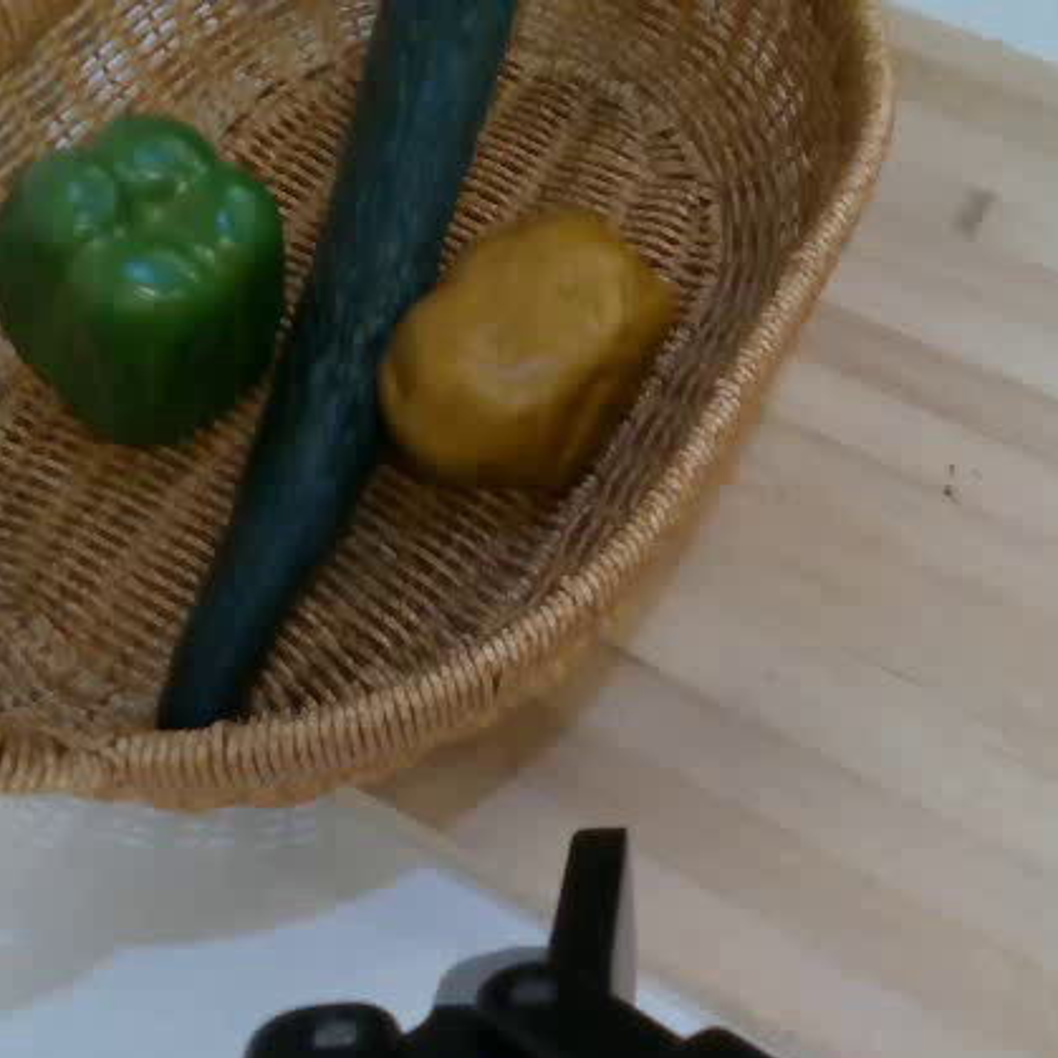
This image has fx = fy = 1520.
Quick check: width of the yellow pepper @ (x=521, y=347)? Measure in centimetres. About 8.6 centimetres.
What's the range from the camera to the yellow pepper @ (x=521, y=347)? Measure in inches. About 16.0 inches.
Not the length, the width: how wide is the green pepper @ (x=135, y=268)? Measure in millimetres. About 78 millimetres.
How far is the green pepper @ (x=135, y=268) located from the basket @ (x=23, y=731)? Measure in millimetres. About 121 millimetres.
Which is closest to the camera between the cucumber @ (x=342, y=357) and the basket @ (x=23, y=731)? The basket.
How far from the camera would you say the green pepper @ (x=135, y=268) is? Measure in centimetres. About 38.6 centimetres.
